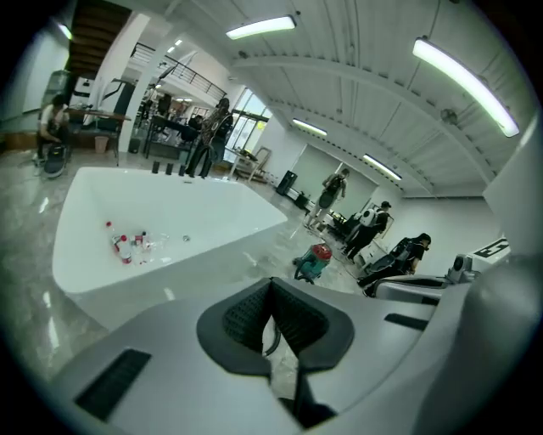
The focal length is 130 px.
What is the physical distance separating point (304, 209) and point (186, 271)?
4.99 metres

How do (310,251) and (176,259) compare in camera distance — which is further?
(310,251)

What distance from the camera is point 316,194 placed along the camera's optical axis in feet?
16.49

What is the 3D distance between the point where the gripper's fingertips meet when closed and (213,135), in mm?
2280

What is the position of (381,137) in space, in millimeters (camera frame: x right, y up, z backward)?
(2635, 1868, -2236)

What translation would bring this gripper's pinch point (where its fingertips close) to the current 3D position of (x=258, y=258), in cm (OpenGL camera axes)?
(-15.0, -41.7, -121.9)

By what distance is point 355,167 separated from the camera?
4.27 m

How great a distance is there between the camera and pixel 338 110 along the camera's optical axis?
2407mm

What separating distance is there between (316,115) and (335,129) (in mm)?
712

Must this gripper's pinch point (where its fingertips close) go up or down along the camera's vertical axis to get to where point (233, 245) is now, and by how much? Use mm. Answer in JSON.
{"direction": "down", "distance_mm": 105}

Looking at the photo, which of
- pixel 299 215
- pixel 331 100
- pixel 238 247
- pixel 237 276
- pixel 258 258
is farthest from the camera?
pixel 299 215

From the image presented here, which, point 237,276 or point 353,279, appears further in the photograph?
point 353,279

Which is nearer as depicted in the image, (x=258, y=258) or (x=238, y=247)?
(x=238, y=247)

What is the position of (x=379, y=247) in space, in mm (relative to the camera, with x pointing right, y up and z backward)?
(3069, -934, -2958)

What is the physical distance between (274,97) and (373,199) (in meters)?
5.02

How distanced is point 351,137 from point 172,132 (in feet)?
15.35

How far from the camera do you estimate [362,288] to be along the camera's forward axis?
207.6 centimetres

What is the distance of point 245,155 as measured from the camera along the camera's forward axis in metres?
3.62

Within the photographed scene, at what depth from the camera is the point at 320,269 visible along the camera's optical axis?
5.148ft

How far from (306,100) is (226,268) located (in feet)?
13.44

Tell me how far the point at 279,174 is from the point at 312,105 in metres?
3.04

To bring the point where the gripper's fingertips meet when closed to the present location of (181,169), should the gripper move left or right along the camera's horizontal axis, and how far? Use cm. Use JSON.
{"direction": "left", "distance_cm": 72.8}

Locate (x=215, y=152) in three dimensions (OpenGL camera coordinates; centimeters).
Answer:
(-88.6, 99.3, -183.3)

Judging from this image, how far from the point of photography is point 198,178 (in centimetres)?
102.0

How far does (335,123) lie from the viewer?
2.93 meters

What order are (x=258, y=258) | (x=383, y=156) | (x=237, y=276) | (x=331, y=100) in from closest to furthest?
(x=237, y=276) → (x=258, y=258) → (x=331, y=100) → (x=383, y=156)

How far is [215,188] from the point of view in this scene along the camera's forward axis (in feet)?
3.41
